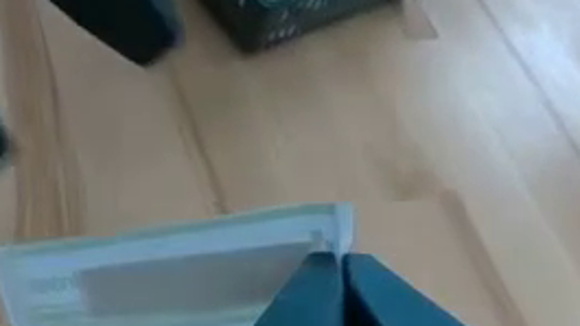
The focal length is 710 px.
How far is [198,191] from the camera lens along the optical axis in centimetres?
31.5

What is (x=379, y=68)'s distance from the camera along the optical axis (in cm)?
39.1

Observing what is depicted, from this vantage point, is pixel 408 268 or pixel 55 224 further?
pixel 408 268

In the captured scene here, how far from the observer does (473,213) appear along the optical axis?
1.164 feet

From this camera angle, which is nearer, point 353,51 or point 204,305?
point 204,305

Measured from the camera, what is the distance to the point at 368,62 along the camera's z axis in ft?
1.283

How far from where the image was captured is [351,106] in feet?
1.214

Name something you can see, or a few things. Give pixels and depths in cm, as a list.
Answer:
- narrow pale strip packet (165, 289): 12.0 cm

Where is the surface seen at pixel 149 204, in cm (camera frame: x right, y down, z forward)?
(-6.0, 1.8, 30.5)

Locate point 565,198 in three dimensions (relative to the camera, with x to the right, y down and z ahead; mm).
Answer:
(147, 19, 379)

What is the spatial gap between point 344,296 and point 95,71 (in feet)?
0.883

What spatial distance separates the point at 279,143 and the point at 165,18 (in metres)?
0.220

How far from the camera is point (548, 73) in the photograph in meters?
0.431

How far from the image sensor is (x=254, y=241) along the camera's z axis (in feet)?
0.378

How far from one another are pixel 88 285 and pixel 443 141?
0.922ft

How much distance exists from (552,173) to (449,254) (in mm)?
91

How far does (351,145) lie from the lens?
1.165 feet
